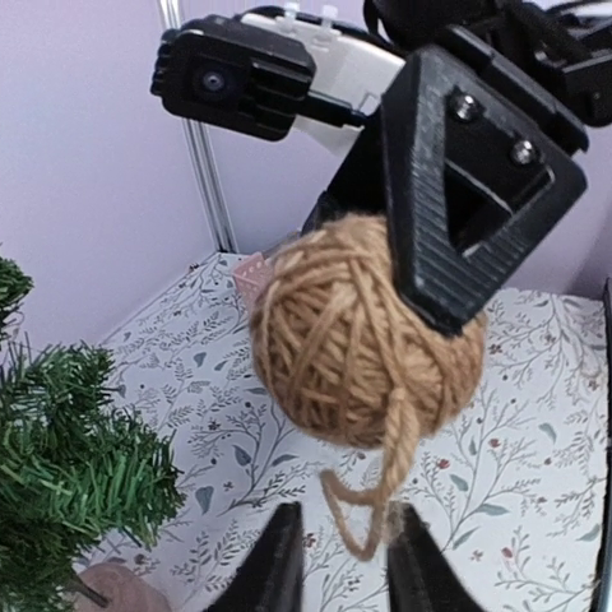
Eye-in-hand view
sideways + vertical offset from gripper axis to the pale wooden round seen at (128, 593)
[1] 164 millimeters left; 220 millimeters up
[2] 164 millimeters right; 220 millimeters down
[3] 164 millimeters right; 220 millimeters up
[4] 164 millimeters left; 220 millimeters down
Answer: [4]
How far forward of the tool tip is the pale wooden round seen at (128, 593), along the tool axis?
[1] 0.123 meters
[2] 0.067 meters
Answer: [2]
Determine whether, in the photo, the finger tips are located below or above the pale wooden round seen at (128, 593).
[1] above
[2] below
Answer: [1]
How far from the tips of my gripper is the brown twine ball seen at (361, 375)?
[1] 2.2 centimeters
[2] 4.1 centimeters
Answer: [2]
